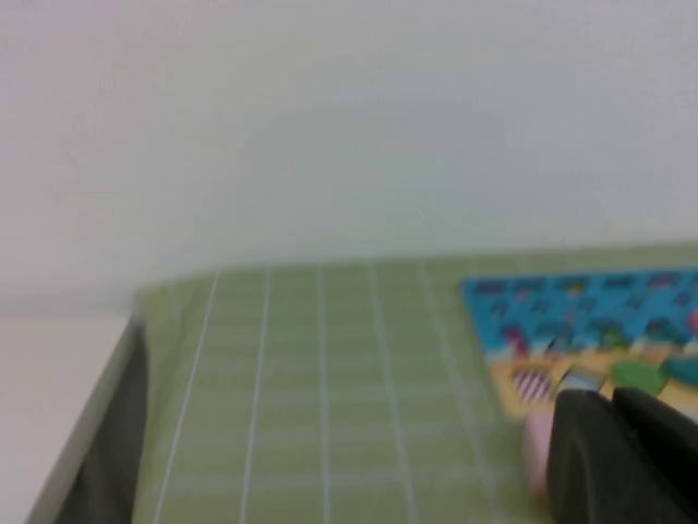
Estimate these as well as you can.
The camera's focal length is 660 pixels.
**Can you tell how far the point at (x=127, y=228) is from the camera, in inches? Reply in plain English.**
I'd say 25.2 in.

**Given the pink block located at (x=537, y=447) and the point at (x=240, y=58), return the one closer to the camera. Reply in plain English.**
The pink block located at (x=537, y=447), by the look of it.

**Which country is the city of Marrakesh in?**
Morocco

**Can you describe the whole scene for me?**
A blurry view shows a green surface marked with a grid of pale lines, with a plain pale wall behind it. On the right is a colorful blue and tan board with various shapes on it, next to a pink object and a dark gripper part. A white and dark edge runs along the left side.

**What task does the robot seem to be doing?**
It seems to be handling a pink object near a colorful board, perhaps a puzzle.

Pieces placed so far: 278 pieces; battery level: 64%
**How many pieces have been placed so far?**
278 pieces

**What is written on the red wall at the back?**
The wall is pale grey-white, with no visible writing.

